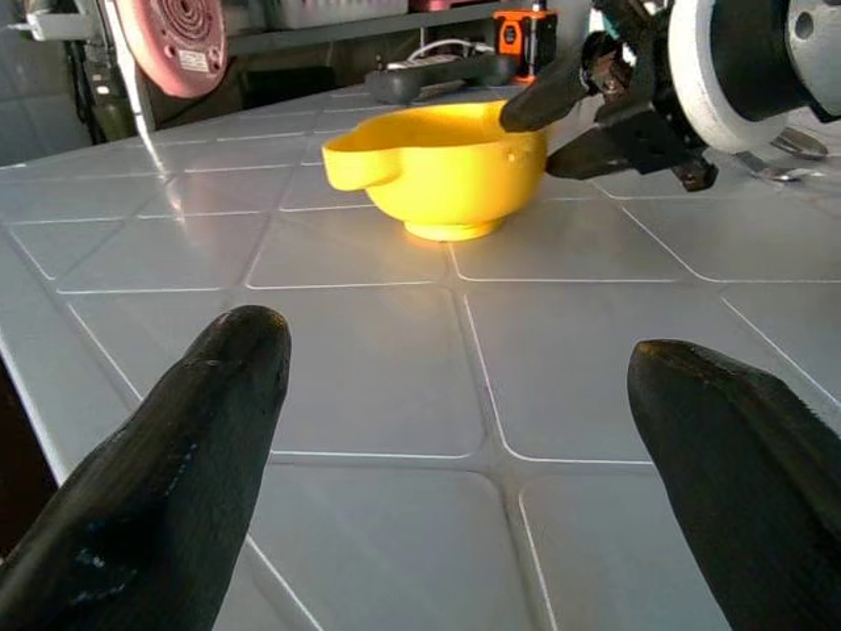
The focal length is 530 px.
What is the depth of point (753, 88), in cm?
18.3
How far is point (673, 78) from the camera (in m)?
0.197
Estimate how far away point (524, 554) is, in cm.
12.8
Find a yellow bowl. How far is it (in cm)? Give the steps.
Pixel: (439, 167)
Edges: (330, 181), (543, 166)
Size in the image = √((543 - 330)² + (181 - 166)²) = 214 px
Real size ≈ 11.2 cm
Distance from the camera = focal length × real size / size in the image = 530 × 11.2 / 214 = 27.7 cm
